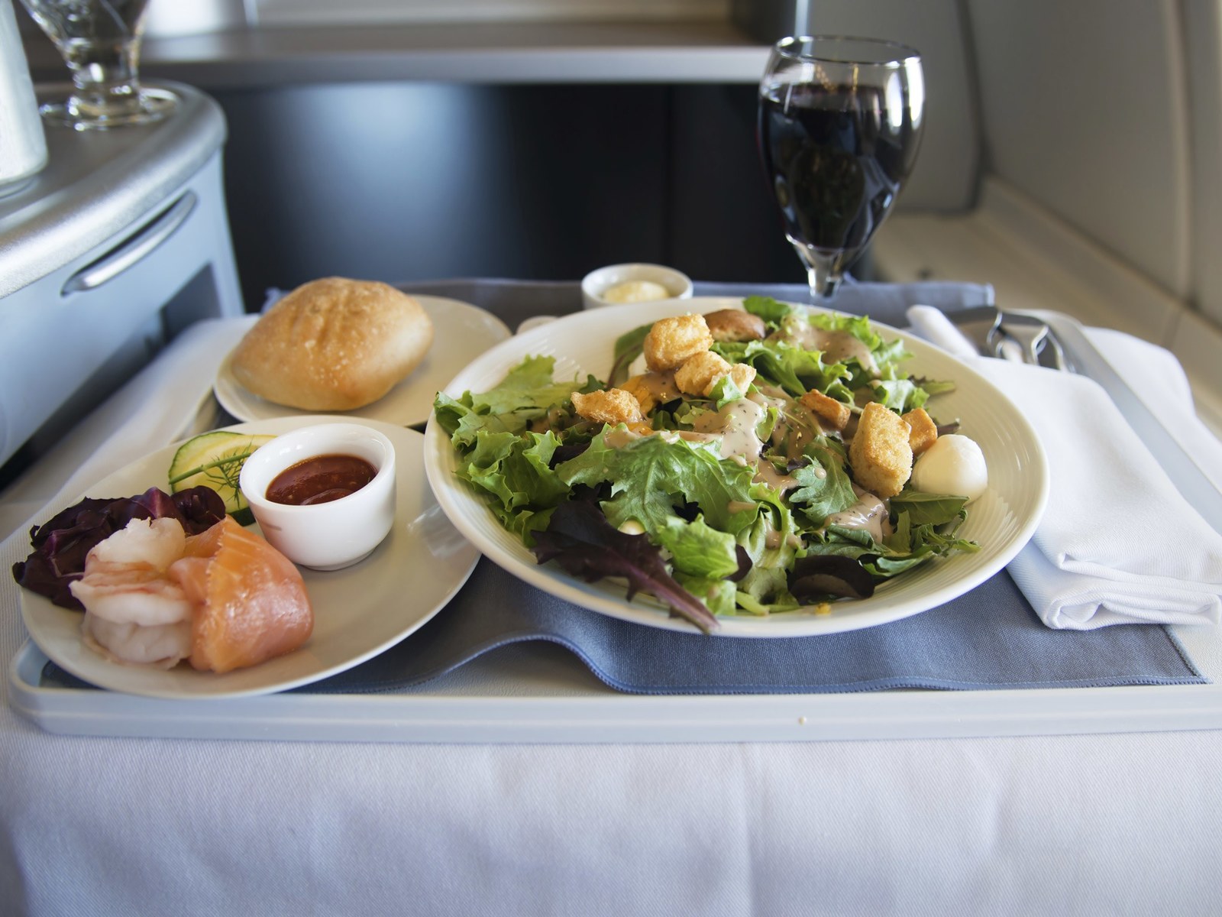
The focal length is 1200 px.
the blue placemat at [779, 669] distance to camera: 39.7 centimeters
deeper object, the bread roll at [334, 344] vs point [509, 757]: the bread roll at [334, 344]
